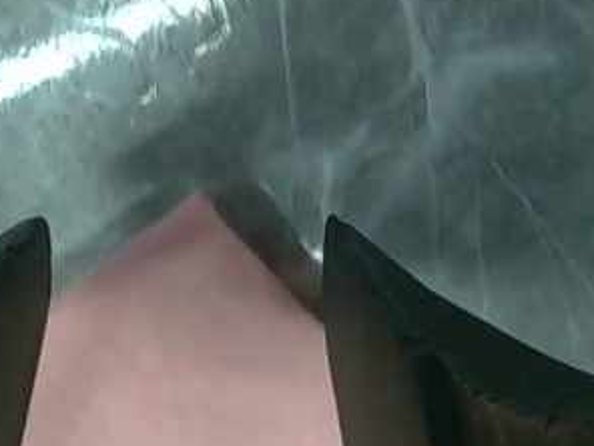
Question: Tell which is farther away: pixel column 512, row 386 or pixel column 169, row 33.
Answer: Pixel column 169, row 33

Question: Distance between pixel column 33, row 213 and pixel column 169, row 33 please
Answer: 2.1 inches

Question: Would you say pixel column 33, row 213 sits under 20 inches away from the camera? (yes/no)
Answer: Yes

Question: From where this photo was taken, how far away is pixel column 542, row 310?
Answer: 6.1 inches

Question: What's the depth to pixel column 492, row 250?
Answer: 5.9 inches

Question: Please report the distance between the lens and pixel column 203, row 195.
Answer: 6.2 inches

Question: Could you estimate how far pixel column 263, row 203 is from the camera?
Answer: 6.1 inches

